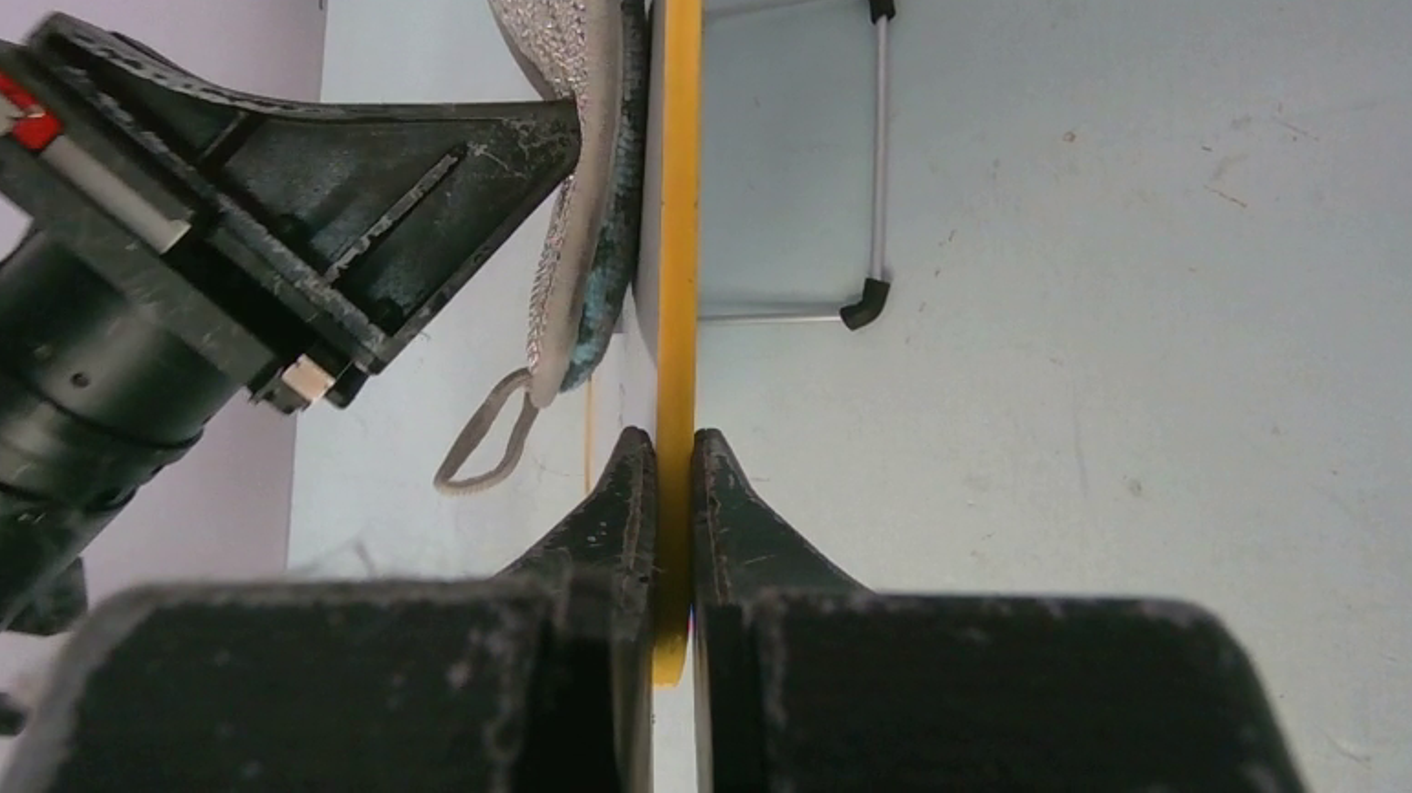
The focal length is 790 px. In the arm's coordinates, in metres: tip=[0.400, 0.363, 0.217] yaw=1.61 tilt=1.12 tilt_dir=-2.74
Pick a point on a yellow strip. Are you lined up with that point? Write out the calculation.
Yellow strip: pixel (691, 32)
Going straight down, the gripper lands at: (981, 446)
Gap right in the image: about 0.019 m, ignoring height (the point only appears left of the landing spot because of the viewpoint)
Gap up in the image: about 0.068 m
Image right, in the arm's axes = (cos(yaw), sin(yaw)) = (cos(1.61), sin(1.61)) = (-0.039, 0.999)
Image up, in the arm's axes = (-sin(yaw), cos(yaw)) = (-0.999, -0.039)
Move = gap right * image right + gap up * image up = 0.019 * (-0.039, 0.999) + 0.068 * (-0.999, -0.039) = (-0.069, 0.016) m
Goal = tip + move = (0.400, 0.363) + (-0.069, 0.016) = (0.331, 0.379) m
Length of the move = sqrt((-0.069)^2 + 0.016^2) = 0.071 m
Lined up (within 0.02 m)? 0.071 >= 0.02, so no
